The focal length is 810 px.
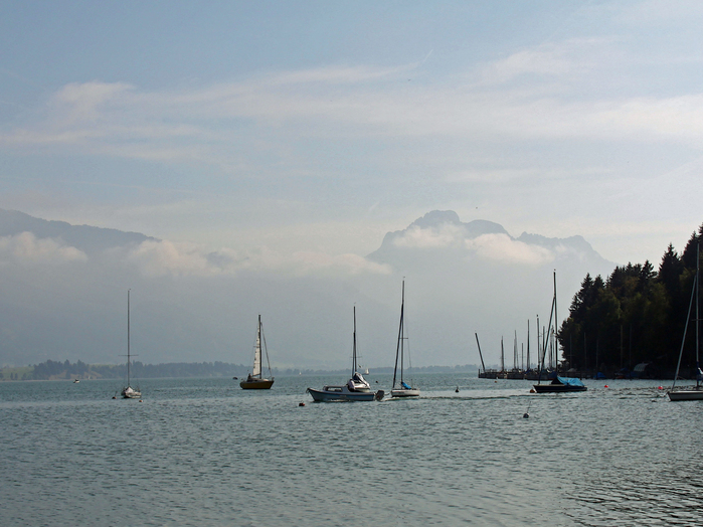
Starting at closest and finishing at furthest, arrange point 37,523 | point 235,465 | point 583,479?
point 37,523, point 583,479, point 235,465

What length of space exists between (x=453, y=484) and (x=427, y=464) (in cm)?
791

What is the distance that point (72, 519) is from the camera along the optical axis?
3470 centimetres

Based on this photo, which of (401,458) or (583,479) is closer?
(583,479)

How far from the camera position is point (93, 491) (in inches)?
1646

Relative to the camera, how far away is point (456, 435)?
2594 inches

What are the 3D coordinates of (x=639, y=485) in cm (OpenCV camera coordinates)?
(1383, 1069, 3920)

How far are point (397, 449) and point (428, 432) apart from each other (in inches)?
492

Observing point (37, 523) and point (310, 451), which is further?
point (310, 451)

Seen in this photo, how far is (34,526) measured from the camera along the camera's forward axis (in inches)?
1320

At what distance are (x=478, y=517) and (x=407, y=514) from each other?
2.97m

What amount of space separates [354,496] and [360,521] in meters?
5.79

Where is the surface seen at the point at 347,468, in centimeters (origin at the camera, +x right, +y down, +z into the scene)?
(-25, 1229, 4856)

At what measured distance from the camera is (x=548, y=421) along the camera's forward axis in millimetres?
77194

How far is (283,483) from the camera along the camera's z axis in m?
43.1

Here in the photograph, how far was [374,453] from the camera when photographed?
2179 inches

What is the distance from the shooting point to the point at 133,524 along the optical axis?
33129 mm

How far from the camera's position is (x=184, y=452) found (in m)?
58.6

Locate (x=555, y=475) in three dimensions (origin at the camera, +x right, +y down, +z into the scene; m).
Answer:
(10.83, 11.26, 43.18)

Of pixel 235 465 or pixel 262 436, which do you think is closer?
pixel 235 465

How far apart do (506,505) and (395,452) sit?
67.9ft

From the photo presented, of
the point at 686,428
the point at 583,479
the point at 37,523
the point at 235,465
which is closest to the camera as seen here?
the point at 37,523

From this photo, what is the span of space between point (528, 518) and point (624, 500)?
18.6ft
